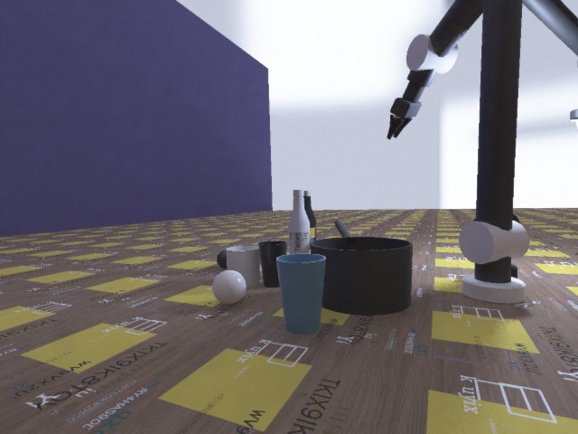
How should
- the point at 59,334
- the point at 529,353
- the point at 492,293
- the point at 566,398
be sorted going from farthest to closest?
the point at 492,293, the point at 59,334, the point at 529,353, the point at 566,398

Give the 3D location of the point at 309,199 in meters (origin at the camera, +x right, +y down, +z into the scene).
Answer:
(0.064, -0.055, 1.024)

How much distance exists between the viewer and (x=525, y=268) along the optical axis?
34.78 inches

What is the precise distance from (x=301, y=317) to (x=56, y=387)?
1.022 ft

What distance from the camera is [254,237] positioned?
1.79 meters

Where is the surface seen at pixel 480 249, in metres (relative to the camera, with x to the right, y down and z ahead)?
(0.369, 0.062, 0.625)

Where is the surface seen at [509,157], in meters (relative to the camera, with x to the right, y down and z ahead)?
(0.411, -0.110, 0.605)

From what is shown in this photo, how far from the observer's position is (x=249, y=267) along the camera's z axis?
2.555ft

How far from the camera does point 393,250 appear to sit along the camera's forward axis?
0.57 m

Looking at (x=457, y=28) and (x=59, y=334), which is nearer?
(x=59, y=334)

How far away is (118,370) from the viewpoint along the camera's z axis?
15.97 inches

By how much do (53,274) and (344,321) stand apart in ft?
2.97

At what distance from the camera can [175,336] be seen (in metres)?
0.50

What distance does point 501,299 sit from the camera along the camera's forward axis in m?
0.60

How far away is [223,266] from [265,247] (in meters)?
0.27

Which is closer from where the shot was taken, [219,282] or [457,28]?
[219,282]

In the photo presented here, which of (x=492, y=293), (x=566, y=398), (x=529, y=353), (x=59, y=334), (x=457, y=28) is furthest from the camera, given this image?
(x=457, y=28)

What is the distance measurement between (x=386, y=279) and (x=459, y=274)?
0.39 m

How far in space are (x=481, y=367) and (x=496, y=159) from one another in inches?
15.52

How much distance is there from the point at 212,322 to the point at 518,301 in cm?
56.1

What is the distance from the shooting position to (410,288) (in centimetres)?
61.1

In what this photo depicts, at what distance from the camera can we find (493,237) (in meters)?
0.60

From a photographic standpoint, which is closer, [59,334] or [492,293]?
[59,334]
